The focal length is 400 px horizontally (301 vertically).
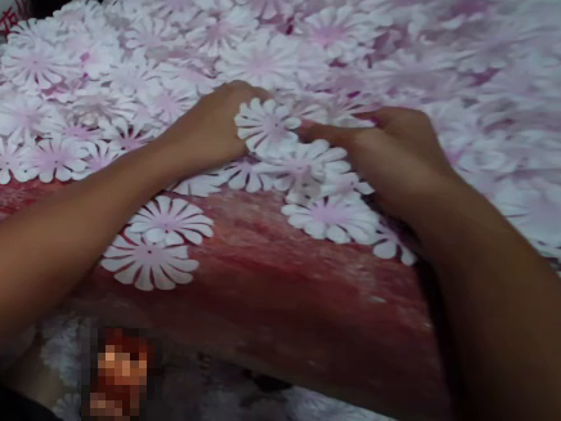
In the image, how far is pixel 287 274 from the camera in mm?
288

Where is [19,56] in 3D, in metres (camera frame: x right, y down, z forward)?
(-0.209, -0.186, 0.303)

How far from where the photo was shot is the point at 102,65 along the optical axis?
364mm

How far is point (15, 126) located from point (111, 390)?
21.56 inches

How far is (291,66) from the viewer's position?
0.412m

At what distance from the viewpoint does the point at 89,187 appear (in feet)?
0.705

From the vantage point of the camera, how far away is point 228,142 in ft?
1.002

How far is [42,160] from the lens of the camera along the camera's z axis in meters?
0.274

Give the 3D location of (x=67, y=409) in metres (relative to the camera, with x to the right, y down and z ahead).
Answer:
(-0.273, 0.384, 0.526)

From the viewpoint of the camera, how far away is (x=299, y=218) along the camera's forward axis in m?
0.328

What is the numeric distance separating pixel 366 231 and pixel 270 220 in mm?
59

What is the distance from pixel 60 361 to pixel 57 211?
0.527m

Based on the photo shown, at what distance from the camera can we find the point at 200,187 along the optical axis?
321 mm

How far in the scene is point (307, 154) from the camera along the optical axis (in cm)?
34.2

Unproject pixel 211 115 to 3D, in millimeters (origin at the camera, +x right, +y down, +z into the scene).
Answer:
(-44, -92, 311)
